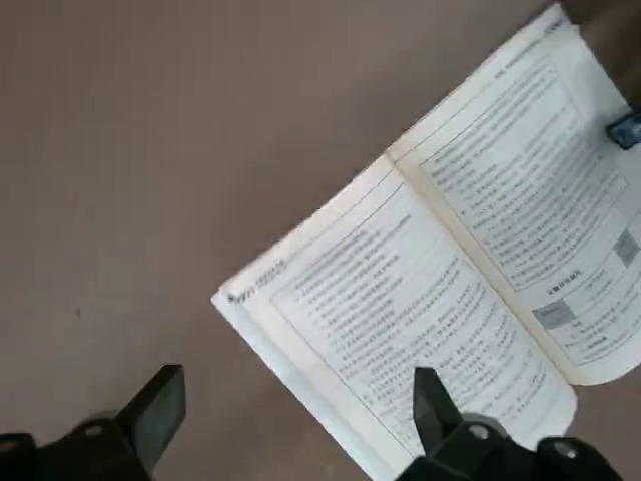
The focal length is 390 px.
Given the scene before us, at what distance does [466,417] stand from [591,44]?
30.9 cm

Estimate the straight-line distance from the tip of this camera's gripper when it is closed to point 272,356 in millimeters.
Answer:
138

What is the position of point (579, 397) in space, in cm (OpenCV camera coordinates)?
(21.1, 12.4, 31.6)

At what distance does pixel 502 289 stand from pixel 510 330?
30 millimetres

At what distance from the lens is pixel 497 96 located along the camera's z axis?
259 mm

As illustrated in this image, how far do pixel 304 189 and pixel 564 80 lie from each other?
0.20m

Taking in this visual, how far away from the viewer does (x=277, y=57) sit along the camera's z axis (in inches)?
10.59

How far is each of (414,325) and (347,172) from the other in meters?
0.12

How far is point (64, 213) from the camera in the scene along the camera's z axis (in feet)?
0.88

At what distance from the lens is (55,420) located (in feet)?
0.93

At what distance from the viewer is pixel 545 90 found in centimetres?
27.0

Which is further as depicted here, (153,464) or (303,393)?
(303,393)

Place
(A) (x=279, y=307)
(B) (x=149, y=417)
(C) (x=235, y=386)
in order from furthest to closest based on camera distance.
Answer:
(C) (x=235, y=386)
(A) (x=279, y=307)
(B) (x=149, y=417)

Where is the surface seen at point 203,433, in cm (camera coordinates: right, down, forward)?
(-9.0, 14.2, 29.3)

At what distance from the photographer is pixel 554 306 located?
0.28m

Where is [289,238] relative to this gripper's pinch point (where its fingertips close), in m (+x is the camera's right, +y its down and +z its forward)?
(-0.012, -0.055, 0.090)

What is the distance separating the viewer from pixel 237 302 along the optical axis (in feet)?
0.86

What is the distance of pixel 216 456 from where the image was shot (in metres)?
0.30

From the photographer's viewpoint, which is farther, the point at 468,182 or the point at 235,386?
the point at 235,386

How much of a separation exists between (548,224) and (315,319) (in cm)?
17.4

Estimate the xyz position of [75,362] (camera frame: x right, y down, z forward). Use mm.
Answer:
(-179, 85, 280)

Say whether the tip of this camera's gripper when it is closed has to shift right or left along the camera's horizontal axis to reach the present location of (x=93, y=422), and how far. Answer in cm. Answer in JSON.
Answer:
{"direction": "left", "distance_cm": 5.0}

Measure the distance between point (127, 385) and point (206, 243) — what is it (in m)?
0.12

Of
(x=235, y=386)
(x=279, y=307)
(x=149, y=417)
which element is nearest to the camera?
(x=149, y=417)

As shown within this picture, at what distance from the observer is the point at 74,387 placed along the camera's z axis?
0.924 ft

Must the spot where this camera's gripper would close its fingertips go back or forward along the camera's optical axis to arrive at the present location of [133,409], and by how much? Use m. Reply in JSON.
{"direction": "back", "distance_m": 0.047}

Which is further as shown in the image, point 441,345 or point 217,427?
point 217,427
